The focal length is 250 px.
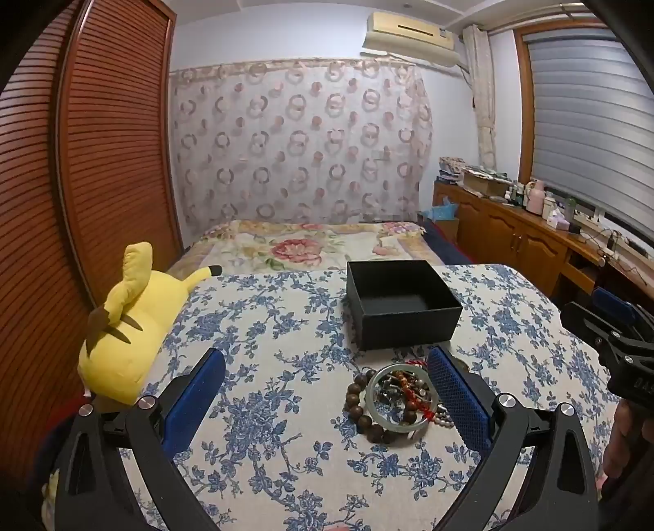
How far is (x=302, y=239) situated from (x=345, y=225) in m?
0.31

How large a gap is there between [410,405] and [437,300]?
0.17 meters

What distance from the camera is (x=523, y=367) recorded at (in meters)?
0.24

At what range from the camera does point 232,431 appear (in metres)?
0.20

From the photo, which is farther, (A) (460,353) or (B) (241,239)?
(B) (241,239)

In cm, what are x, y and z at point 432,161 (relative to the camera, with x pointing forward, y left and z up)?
(207.6, -101.1, 111.6)

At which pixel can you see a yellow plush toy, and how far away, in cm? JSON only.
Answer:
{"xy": [127, 327], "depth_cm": 42.7}

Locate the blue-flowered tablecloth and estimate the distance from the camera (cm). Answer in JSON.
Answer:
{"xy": [286, 327], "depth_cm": 33.3}

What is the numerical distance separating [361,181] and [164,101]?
170.9 cm

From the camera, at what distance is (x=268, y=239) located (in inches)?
53.90

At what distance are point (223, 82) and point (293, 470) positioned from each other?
2.41 m

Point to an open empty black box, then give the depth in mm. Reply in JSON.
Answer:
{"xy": [403, 304], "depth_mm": 373}

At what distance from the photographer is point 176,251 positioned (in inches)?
46.81

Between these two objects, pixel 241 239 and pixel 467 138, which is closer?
pixel 241 239

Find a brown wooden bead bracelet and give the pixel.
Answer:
(360, 409)

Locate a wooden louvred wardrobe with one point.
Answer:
(82, 163)

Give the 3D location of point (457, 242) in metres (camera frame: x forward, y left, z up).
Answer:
(1.933, -1.114, 0.304)

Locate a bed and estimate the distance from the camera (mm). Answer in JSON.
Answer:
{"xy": [303, 245], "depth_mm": 1300}

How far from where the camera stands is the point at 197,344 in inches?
11.70

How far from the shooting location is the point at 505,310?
35.0 centimetres

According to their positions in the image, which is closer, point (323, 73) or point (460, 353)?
point (460, 353)

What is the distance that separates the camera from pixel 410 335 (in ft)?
0.94

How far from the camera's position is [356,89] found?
5.546 feet
